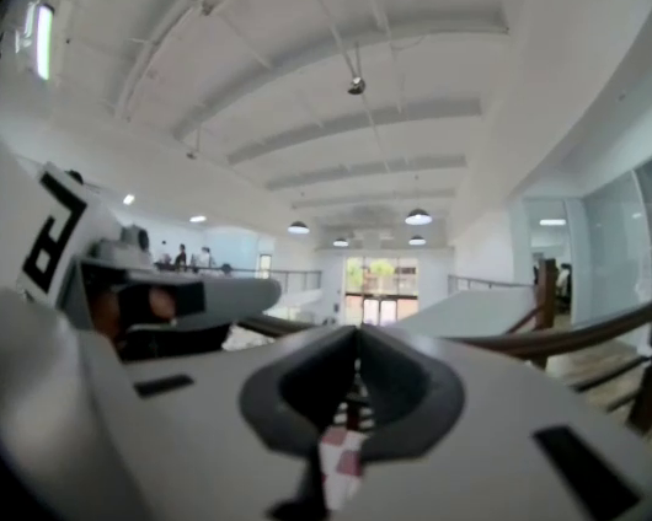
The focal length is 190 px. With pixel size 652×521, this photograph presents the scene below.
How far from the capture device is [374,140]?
3.170m

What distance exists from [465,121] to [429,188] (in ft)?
8.421

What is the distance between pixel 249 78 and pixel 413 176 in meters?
4.091

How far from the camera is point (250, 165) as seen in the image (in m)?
4.486

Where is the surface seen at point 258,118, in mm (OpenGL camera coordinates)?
(-1365, 2606, -2860)

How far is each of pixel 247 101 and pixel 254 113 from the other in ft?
1.005

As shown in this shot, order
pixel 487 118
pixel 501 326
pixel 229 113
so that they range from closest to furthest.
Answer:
pixel 501 326, pixel 487 118, pixel 229 113

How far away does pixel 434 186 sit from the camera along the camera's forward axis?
4.327 metres

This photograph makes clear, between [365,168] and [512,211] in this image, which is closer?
[512,211]

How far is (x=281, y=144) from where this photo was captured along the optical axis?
3500 mm

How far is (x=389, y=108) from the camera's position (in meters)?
2.329

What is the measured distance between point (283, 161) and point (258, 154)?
67.1 centimetres

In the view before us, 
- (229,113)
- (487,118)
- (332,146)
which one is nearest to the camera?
(487,118)

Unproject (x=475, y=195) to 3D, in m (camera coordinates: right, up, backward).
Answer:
(2.996, 1.248, -2.849)

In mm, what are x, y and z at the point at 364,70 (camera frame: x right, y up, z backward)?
(424, 2531, -1686)

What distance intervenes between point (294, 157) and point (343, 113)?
1.809 metres

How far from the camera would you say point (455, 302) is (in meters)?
1.630

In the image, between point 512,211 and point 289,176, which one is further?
point 289,176

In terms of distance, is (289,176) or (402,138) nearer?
(402,138)

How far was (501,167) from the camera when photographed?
1662mm

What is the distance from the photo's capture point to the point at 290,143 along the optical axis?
338.9 cm

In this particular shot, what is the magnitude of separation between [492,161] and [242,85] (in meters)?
4.061

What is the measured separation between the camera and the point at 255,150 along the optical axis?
385.3 centimetres
